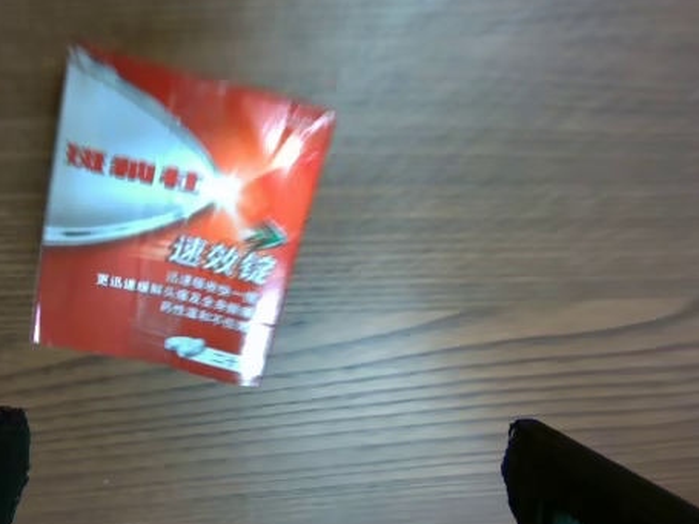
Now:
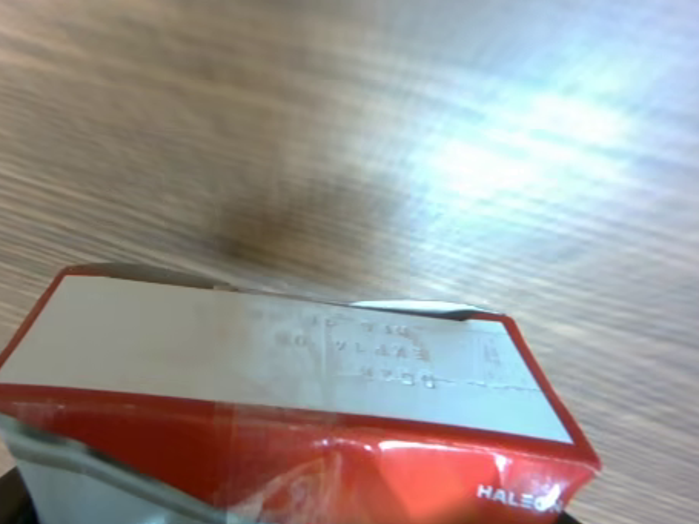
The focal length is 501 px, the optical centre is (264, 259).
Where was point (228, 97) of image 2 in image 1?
out of view
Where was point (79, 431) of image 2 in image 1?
on the gripper
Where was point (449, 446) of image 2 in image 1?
moved
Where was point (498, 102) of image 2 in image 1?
out of view
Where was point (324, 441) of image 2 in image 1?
moved
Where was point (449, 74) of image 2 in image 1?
out of view
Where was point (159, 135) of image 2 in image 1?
out of view
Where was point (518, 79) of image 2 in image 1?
out of view
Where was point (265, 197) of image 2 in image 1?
[121, 4]
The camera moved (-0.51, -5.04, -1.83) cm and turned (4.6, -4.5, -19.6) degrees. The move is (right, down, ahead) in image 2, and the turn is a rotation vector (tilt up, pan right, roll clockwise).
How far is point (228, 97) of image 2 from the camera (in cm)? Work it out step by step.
Same point in image 1: out of view, so can't triangulate
Depth ≈ 16.8 cm
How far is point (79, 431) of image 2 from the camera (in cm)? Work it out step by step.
Same point in image 1: it moves with the camera, so can't triangulate
Depth ≈ 5.5 cm
